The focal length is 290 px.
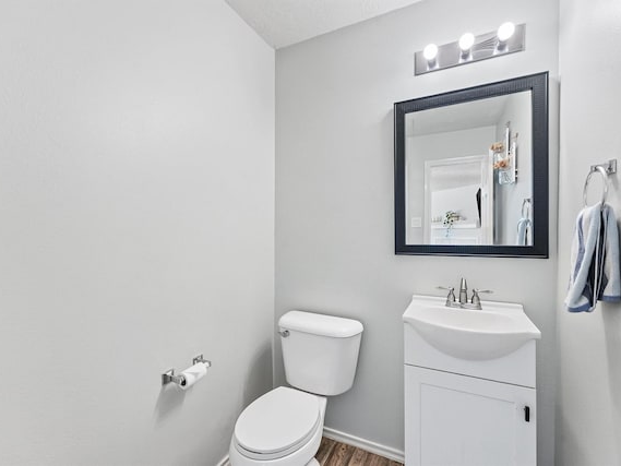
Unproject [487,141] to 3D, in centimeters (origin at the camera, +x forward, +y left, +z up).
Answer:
(139, -87, 45)

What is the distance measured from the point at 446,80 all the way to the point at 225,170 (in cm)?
122

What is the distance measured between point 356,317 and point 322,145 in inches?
41.0

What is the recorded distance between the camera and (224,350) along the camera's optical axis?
1546mm

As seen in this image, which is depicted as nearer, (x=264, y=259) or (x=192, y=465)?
(x=192, y=465)

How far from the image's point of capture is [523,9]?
4.23 ft

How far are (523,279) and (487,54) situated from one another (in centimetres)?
108

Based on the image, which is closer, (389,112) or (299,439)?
(299,439)

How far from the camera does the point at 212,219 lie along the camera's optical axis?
147 centimetres

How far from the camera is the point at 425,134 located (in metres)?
1.51

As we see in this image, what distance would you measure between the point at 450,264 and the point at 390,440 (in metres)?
1.04

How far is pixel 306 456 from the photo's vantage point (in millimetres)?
1189

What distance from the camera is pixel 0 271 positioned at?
0.83 m

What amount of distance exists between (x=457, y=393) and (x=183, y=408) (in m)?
1.19

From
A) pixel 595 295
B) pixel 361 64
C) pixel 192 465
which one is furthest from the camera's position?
pixel 361 64

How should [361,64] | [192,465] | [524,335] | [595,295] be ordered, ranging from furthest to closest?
[361,64], [192,465], [524,335], [595,295]

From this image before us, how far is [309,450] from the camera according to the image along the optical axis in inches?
47.8

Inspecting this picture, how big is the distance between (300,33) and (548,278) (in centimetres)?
188

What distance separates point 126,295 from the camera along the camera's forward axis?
3.67ft

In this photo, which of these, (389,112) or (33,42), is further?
(389,112)

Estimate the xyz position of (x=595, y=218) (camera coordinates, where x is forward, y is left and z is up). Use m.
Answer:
(0.80, -0.81, 0.04)

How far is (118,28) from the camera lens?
1.08m

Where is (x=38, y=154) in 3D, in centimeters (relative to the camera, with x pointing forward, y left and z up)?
(89, 78, 23)
